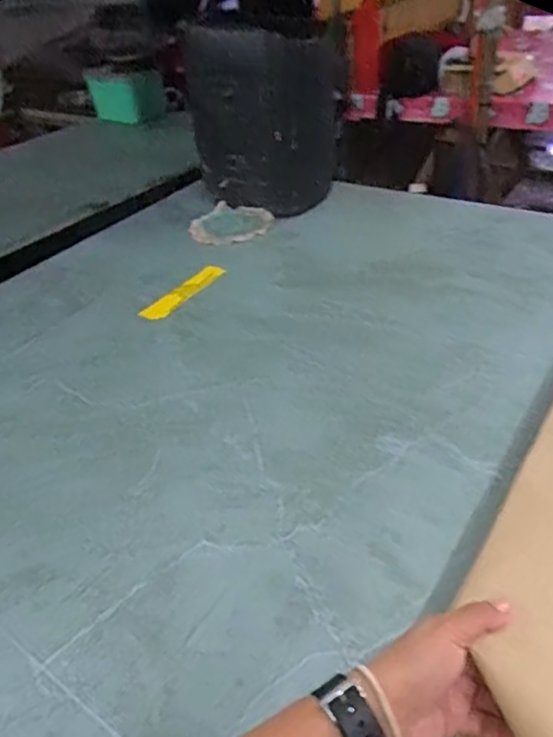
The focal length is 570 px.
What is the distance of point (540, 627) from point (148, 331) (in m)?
0.753

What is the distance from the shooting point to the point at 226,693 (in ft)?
1.604

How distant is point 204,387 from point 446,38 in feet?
5.993

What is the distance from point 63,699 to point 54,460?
1.026 feet

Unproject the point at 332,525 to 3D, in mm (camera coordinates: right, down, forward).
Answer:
(61, 172, 617)

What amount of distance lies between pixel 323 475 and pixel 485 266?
1.775 feet

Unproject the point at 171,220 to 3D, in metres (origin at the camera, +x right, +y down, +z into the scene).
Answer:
(-0.228, -0.323, 1.233)

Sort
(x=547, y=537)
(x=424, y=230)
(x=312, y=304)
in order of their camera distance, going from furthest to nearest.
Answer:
(x=424, y=230) → (x=312, y=304) → (x=547, y=537)

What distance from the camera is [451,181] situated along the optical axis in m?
2.093

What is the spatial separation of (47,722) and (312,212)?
3.449 feet

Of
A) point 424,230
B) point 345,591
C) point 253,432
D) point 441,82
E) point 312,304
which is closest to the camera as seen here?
point 345,591

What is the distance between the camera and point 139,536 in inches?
24.72

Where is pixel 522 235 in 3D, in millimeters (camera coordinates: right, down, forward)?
(470, -254, 1080)

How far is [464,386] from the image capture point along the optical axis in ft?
2.511

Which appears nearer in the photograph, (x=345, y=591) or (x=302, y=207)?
(x=345, y=591)

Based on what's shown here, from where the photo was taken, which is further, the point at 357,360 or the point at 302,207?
the point at 302,207

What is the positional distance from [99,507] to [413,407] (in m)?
0.413

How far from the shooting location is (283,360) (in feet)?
2.810

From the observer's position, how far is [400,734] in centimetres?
33.6

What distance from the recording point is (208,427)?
75.3 centimetres

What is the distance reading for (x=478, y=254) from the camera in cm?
103.4

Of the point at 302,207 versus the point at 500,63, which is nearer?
the point at 302,207

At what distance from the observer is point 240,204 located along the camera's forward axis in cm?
128.4
